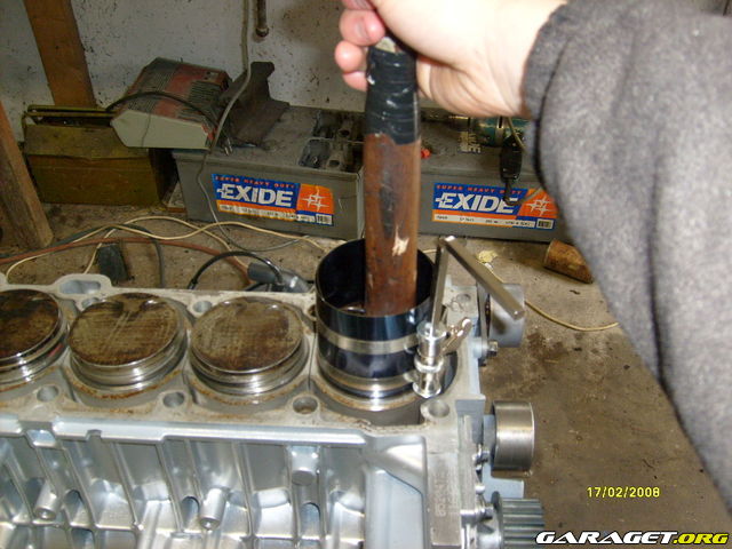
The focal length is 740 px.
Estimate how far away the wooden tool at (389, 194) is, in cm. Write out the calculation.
Edges: (392, 38), (392, 314)
Physical size across the line of sight ≈ 17.5 cm
Size in pixels = 314 - 38 = 276 px
Depth = focal length * physical size / size in pixels = 740 * 17.5 / 276 = 46.9 cm
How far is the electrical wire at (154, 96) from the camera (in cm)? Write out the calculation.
Edges: (106, 108), (215, 122)
Physical size across the line of sight ≈ 30.2 cm
Size in pixels = sqrt((215 - 106)^2 + (122 - 108)^2) = 110 px
Depth = focal length * physical size / size in pixels = 740 * 30.2 / 110 = 203.2 cm
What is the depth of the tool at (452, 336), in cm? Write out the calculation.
Edges: (413, 390), (516, 298)
Physical size across the line of sight ≈ 8.7 cm
Size in pixels = sqrt((516 - 413)^2 + (390 - 298)^2) = 138 px
Depth = focal length * physical size / size in pixels = 740 * 8.7 / 138 = 46.7 cm
